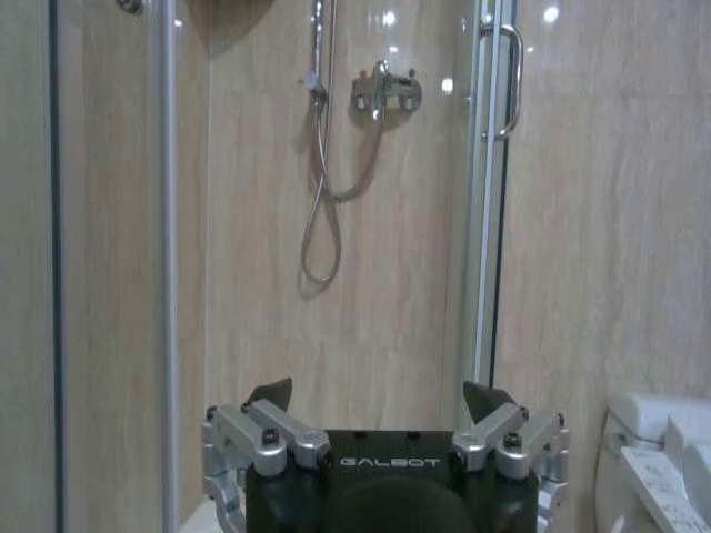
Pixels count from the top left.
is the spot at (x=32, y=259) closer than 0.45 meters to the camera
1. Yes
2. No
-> 2
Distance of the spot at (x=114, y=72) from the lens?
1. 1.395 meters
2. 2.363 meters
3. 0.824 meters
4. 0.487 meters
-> 3
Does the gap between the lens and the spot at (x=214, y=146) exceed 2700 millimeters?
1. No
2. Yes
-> 1
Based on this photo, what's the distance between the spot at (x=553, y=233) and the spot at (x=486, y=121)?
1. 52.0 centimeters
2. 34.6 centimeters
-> 1
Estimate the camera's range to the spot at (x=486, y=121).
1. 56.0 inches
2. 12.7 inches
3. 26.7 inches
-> 3
